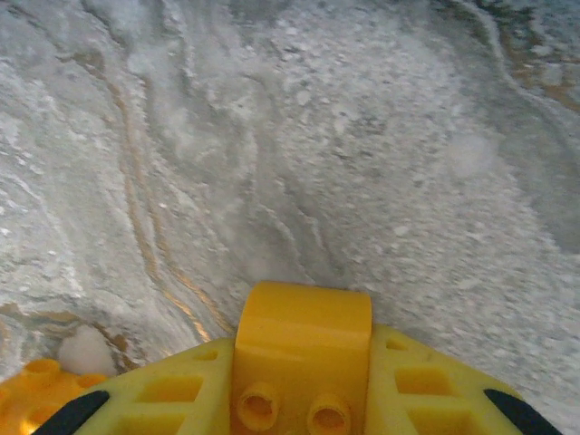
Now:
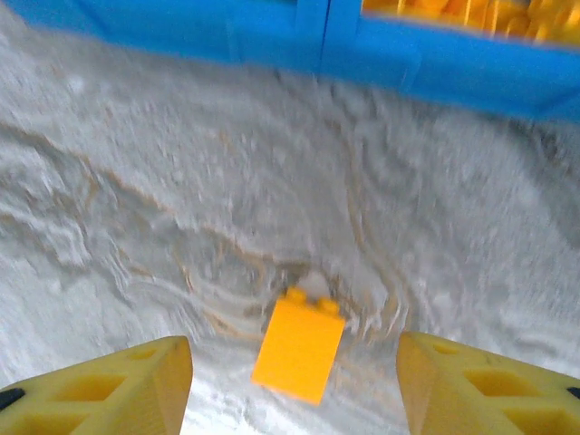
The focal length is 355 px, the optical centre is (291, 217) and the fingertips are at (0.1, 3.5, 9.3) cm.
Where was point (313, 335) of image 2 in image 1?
out of view
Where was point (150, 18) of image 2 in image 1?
out of view
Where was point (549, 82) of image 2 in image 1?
out of view
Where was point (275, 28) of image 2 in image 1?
out of view
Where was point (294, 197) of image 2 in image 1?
[39, 199]
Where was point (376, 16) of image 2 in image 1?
out of view
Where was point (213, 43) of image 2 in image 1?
out of view
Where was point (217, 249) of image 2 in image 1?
out of view
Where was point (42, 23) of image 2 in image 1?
out of view
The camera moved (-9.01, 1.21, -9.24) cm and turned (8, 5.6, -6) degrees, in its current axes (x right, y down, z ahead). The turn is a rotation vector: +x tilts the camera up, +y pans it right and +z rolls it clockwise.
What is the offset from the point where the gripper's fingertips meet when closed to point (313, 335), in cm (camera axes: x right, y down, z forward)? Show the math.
Match in image 1: out of view, so can't triangulate
Estimated depth ≈ 15.4 cm
Right of the camera = (x - centre x) × depth / focal length = (313 - 291) × 15.4 / 355 = 1.0 cm
Down from the camera = (y - centre y) × depth / focal length = (335 - 217) × 15.4 / 355 = 5.1 cm
Offset = (right, down, depth) - fingertips = (1.0, 5.1, 15.4) - (0.1, 3.5, 9.3) = (0.9, 1.6, 6.1) cm
Between the fingers? no
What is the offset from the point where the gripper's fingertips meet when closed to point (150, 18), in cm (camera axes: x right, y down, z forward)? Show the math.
Match in image 1: out of view, so can't triangulate
Estimated depth ≈ 16.3 cm
Right of the camera ≈ -6.5 cm
Down from the camera ≈ -9.3 cm
Offset = (right, down, depth) - fingertips = (-6.5, -9.3, 16.3) - (0.1, 3.5, 9.3) = (-6.6, -12.8, 7.0) cm
Between the fingers? no
